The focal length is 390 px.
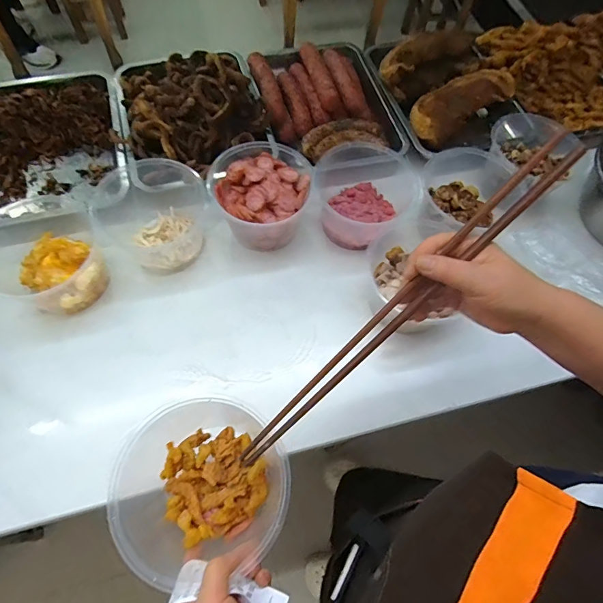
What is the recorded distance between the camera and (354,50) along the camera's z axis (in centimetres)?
88.5

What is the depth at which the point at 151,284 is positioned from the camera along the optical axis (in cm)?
63.8

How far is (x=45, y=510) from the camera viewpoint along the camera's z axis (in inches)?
20.17

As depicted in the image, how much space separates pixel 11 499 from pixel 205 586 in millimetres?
358

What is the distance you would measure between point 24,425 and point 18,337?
130 mm

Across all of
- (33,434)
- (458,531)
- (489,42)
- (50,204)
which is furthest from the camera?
(489,42)

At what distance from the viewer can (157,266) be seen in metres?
0.65

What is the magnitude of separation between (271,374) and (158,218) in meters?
0.33

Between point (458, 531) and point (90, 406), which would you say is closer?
point (458, 531)

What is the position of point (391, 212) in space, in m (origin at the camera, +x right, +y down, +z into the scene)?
(0.160, -0.158, 0.696)

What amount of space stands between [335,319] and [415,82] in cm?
55.6

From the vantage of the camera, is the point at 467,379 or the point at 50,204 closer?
the point at 467,379

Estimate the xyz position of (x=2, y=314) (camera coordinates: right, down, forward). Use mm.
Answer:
(-451, 20, 592)

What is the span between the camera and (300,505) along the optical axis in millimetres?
1156

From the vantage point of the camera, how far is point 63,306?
59.9 cm

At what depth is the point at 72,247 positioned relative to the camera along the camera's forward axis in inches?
24.19

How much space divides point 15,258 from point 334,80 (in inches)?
26.77

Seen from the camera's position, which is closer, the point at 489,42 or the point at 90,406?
the point at 90,406

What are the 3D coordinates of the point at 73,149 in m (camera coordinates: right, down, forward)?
(-0.443, -0.295, 0.763)

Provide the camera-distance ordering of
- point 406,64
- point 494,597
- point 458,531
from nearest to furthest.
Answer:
point 494,597
point 458,531
point 406,64

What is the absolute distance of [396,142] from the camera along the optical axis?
2.526 feet

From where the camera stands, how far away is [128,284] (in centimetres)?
63.0

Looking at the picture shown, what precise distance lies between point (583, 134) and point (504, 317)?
0.72 metres
